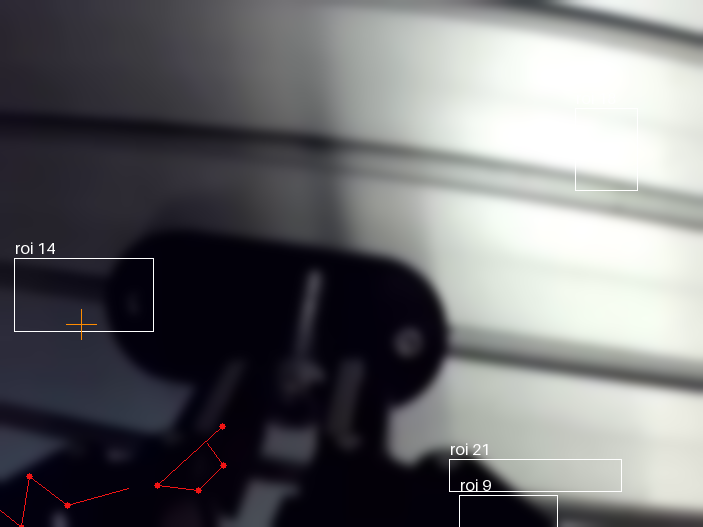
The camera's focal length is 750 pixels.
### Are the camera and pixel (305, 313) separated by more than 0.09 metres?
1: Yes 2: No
1

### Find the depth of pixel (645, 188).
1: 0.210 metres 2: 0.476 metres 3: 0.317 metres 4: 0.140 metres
1

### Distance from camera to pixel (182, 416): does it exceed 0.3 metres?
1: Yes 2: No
2

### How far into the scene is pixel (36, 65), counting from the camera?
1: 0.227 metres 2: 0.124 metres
1

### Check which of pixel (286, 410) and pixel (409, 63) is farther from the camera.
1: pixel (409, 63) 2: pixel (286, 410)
1

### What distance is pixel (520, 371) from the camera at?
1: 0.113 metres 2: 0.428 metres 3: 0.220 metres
3

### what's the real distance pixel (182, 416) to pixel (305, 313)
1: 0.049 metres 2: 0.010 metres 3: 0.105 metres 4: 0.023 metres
1

